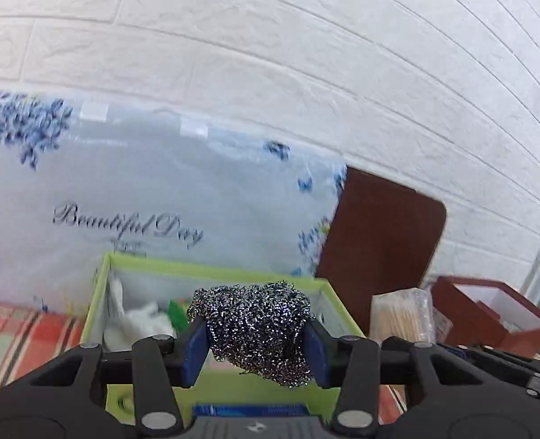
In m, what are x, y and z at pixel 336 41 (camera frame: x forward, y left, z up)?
(0.353, -0.082, 0.215)

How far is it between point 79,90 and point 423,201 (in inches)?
18.29

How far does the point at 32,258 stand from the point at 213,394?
26.0 centimetres

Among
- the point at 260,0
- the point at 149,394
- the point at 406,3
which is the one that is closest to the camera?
the point at 149,394

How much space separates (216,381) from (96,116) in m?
0.273

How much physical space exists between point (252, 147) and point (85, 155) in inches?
6.98

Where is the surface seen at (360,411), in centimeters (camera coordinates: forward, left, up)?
(6.1, -2.0, -4.0)

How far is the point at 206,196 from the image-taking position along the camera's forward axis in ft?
1.156

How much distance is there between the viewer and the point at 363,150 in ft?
1.363

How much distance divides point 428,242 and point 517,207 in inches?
12.00

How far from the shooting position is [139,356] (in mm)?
85

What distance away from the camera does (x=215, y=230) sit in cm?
36.9

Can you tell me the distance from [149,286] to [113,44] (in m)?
0.275

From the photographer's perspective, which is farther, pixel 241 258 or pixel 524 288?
pixel 524 288

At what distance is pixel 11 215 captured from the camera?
0.287 metres

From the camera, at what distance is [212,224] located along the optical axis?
0.366 metres

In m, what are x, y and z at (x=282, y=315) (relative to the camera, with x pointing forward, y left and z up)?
(0.138, -0.006, -0.041)

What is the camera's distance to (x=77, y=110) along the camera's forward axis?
28.2 centimetres

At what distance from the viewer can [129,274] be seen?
1.146 feet

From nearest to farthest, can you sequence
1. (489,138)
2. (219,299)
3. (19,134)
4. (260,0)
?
(219,299) < (19,134) < (260,0) < (489,138)

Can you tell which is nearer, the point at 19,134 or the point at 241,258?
the point at 19,134

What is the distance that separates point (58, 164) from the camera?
0.290 m
